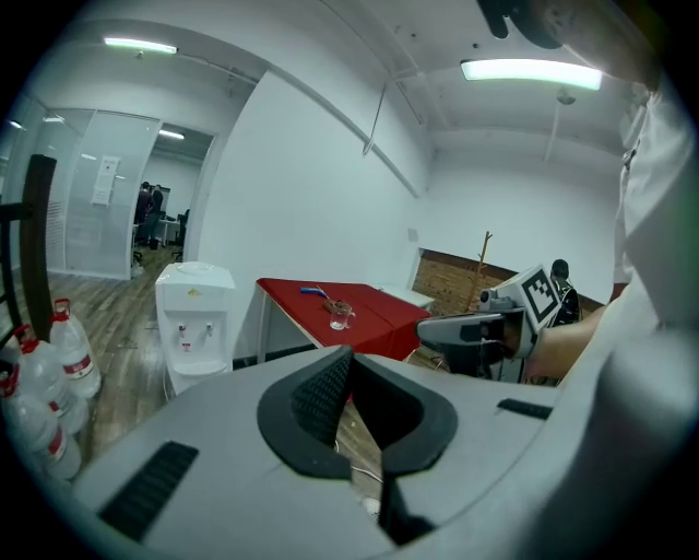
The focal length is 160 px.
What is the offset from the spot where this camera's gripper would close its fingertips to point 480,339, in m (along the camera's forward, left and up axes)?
(0.042, -0.139, -0.016)

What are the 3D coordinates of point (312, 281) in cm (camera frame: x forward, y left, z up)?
(135.8, 31.1, -3.0)

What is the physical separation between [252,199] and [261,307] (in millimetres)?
736

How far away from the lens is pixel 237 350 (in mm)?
1040

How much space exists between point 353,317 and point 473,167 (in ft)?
9.724

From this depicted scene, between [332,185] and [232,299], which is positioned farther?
[332,185]

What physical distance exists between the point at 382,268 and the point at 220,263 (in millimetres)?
1751

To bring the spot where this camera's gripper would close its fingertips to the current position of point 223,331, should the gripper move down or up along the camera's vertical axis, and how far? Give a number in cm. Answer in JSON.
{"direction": "down", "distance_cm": 17.6}

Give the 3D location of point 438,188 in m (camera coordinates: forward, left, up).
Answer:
(2.305, -1.439, 1.456)

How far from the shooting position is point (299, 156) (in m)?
0.967

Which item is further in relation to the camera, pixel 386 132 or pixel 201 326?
pixel 386 132

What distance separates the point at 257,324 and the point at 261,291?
0.861 feet

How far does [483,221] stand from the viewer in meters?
1.917

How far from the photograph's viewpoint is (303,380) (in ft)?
0.209

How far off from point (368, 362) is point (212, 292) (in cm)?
66.4

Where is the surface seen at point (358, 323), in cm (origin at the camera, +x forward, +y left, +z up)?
(81.0, -4.4, -22.7)

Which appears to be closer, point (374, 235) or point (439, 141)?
point (374, 235)

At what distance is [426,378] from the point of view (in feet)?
0.211

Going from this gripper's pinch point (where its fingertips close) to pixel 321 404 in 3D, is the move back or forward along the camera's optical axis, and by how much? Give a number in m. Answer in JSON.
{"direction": "back", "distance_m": 0.039}

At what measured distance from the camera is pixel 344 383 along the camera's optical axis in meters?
0.093

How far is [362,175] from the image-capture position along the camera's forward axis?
4.624ft

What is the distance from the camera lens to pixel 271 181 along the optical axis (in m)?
0.900

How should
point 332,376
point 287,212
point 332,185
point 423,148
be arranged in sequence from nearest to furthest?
point 332,376
point 287,212
point 332,185
point 423,148

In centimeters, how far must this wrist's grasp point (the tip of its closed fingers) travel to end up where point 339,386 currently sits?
3.0

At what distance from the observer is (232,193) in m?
0.766

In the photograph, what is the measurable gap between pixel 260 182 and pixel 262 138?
0.284 m

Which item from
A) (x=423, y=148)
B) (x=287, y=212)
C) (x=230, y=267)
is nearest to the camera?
(x=230, y=267)
